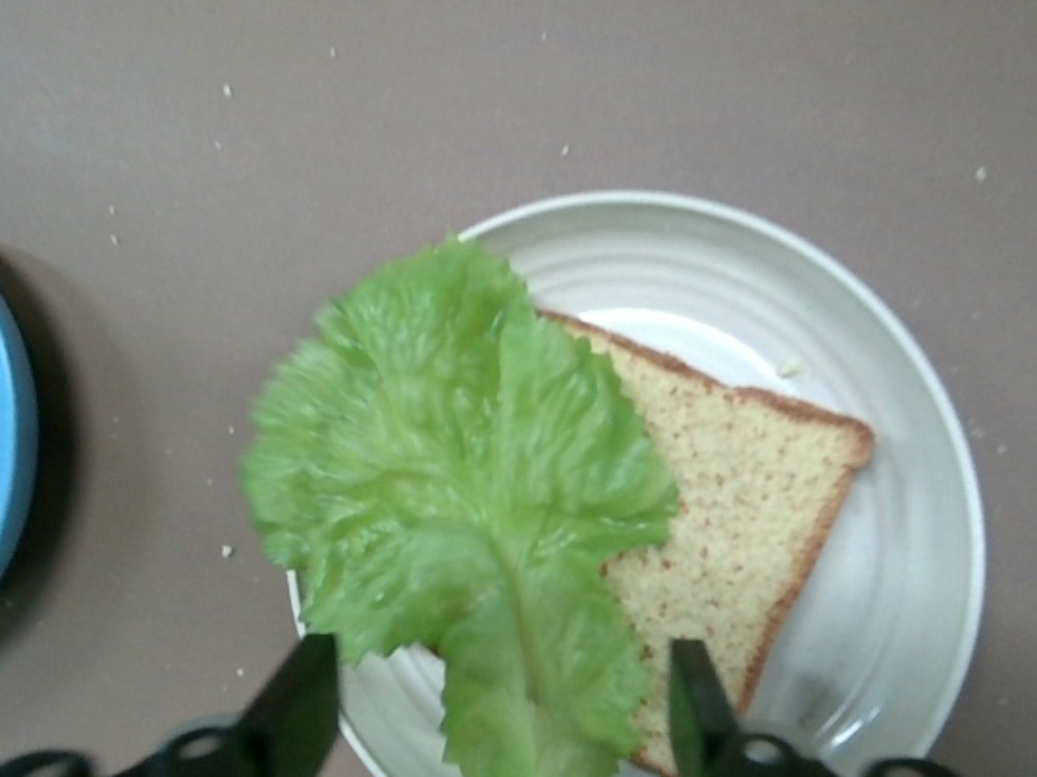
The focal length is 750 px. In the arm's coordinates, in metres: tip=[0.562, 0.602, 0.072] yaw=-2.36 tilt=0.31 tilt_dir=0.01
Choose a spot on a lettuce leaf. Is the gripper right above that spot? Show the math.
Lettuce leaf: pixel (448, 467)
Where the gripper would land: (548, 635)
Error right in the image ≈ -0.026 m
Error up in the image ≈ 0.046 m
Image right, in the arm's axes = (cos(yaw), sin(yaw)) = (cos(-2.36), sin(-2.36)) = (-0.710, -0.704)
Image up, in the arm's axes = (-sin(yaw), cos(yaw)) = (0.704, -0.710)
Move = error right × image right + error up × image up = -0.026 × (-0.710, -0.704) + 0.046 × (0.704, -0.710) = (0.051, -0.014) m
Goal = tip + move = (0.562, 0.602) + (0.051, -0.014) = (0.613, 0.588) m
Distance to move = √(0.051² + (-0.014)²) = 0.053 m
Lined up (within 0.02 m)? 0.053 ≥ 0.02, so no
